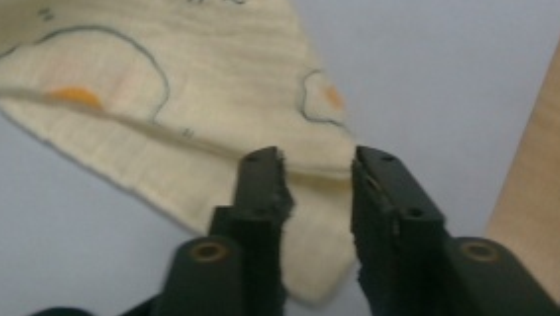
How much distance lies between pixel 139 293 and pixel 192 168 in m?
0.049

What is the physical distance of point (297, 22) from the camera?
0.562ft

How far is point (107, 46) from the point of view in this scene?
0.577 ft

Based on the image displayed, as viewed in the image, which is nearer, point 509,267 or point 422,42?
point 509,267

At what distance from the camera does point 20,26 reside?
176 millimetres

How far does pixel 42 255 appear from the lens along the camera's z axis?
0.158 meters

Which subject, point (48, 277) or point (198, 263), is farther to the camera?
point (48, 277)

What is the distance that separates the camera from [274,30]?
17.0 centimetres

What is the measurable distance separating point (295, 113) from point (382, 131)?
0.115 ft

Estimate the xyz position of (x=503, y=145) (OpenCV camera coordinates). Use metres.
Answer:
(0.087, -0.005, 0.166)

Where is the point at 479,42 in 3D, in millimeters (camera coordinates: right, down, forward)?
(85, -49, 182)

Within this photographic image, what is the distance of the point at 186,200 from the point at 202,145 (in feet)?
0.069

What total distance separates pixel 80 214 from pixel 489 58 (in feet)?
0.579

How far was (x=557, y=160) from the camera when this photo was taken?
165mm

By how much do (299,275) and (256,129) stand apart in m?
0.054

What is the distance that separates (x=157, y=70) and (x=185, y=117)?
2.5 cm

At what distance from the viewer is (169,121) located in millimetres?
160

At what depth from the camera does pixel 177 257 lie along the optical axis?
0.068 meters

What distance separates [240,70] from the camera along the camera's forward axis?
168 millimetres

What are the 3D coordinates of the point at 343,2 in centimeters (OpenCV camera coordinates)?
(2.8, -6.8, 18.8)

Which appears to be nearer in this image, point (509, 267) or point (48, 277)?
point (509, 267)
